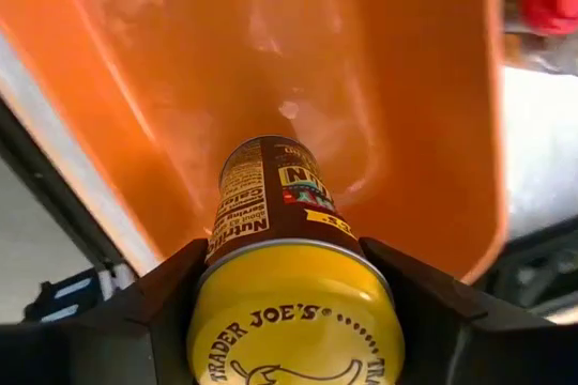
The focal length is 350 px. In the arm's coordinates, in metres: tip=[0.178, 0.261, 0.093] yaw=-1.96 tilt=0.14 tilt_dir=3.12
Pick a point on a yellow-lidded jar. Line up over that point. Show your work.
Yellow-lidded jar: at (279, 231)
Spot straight below the gripper: (286, 252)
Gap right in the image ≈ -0.005 m
Gap up in the image ≈ 0.023 m
Image right, in the arm's axes = (cos(yaw), sin(yaw)) = (cos(-1.96), sin(-1.96)) = (-0.379, -0.925)
Image up, in the arm's axes = (-sin(yaw), cos(yaw)) = (0.925, -0.379)
Move = gap right × image right + gap up × image up = -0.005 × (-0.379, -0.925) + 0.023 × (0.925, -0.379) = (0.023, -0.004) m
Target = tip + move = (0.178, 0.261) + (0.023, -0.004) = (0.201, 0.257) m
Length of the move = √(0.023² + (-0.004)²) = 0.023 m
Lined up to begin with (within 0.02 m)? 0.023 ≥ 0.02, so no
